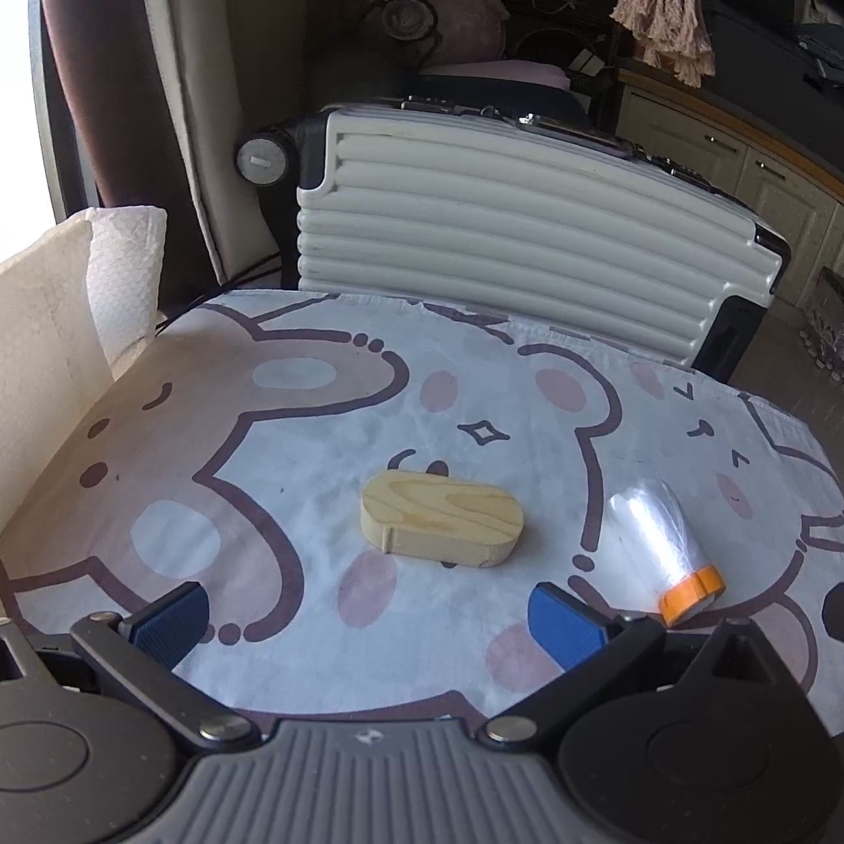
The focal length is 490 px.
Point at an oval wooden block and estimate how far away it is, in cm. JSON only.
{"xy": [432, 517], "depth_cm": 26.4}
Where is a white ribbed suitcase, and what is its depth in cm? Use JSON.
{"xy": [583, 232], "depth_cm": 35.4}
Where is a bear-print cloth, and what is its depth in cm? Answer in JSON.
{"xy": [223, 467], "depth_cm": 31.3}
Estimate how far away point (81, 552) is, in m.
0.27
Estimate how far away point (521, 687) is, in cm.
22.5
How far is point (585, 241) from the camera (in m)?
0.36
